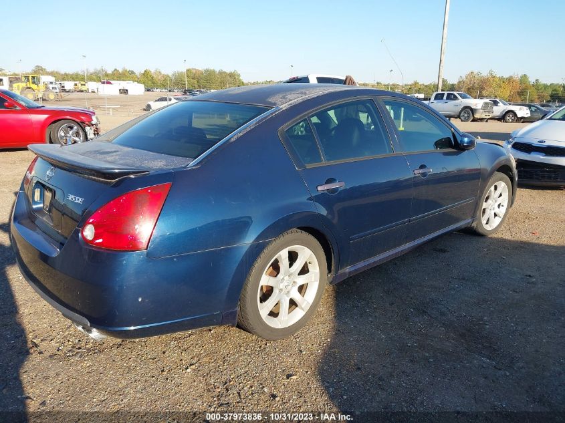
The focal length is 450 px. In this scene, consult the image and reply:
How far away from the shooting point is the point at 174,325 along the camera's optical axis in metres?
2.42

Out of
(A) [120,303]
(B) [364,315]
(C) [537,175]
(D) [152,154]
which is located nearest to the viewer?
(A) [120,303]

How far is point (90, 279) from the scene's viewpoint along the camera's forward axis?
7.36 ft

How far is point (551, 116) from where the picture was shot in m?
8.28

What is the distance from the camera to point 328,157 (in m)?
3.11

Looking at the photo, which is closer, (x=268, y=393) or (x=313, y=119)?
(x=268, y=393)

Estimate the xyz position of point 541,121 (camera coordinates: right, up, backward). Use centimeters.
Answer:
(459, 159, -804)

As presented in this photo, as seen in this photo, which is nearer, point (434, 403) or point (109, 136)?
point (434, 403)

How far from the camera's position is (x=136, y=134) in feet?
10.8

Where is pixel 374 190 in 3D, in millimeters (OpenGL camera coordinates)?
(670, 150, -3291)

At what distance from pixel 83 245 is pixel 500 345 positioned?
2.58 metres

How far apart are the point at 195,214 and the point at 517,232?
14.0 ft

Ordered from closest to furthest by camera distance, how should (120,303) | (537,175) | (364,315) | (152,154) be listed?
(120,303), (152,154), (364,315), (537,175)

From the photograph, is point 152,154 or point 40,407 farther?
point 152,154

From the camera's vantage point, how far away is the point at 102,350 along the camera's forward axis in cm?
279

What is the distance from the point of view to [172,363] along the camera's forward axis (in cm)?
268

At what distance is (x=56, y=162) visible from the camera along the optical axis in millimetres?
2674

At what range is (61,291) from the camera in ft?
7.92

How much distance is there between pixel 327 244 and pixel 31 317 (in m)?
2.08

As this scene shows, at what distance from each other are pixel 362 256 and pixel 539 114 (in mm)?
30664

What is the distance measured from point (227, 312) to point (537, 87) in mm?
76088

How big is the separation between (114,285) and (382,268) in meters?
2.56

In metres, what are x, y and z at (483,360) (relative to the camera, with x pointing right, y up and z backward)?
(1.22, -0.90, -2.74)
